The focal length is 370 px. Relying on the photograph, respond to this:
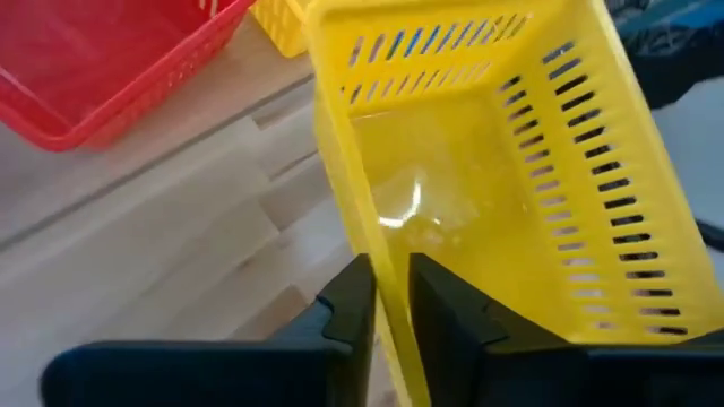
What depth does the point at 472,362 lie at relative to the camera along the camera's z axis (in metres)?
0.062

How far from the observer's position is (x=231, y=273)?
32.5cm

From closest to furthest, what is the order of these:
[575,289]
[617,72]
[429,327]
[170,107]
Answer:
[429,327] → [617,72] → [575,289] → [170,107]

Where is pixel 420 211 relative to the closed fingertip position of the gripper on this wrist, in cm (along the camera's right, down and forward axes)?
(1.9, -1.6, 8.2)

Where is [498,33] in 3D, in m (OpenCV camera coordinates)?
(0.067, -0.086, 0.182)

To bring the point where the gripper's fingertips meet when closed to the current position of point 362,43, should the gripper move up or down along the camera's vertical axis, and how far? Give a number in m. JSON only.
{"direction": "up", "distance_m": 0.086}

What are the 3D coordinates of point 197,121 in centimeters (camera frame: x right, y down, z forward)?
(-15.3, -7.8, 33.5)

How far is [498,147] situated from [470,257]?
70 mm

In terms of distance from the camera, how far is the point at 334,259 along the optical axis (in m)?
0.366

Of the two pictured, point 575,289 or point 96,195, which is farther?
point 96,195

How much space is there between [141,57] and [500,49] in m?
0.303

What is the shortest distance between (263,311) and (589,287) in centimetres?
25.7

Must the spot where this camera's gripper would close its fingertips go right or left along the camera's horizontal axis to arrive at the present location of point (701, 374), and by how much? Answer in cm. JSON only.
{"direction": "right", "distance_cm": 2.3}

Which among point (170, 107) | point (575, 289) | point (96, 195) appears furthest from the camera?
point (170, 107)

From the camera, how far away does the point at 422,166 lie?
0.199 m

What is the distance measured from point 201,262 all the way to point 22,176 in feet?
0.476

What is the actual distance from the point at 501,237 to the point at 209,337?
25.1 centimetres

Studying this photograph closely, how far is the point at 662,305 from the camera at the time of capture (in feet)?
0.563

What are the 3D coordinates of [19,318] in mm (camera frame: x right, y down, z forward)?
(-249, 81, 263)

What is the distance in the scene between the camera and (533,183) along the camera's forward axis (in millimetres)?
214

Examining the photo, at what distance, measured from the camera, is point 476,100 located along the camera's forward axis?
219 mm

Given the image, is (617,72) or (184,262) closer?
(617,72)

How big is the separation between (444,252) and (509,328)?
0.129 metres

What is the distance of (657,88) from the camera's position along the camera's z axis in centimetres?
37.9

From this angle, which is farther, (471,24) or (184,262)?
(184,262)

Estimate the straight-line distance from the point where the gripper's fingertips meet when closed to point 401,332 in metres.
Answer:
0.018

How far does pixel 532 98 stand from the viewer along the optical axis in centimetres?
20.6
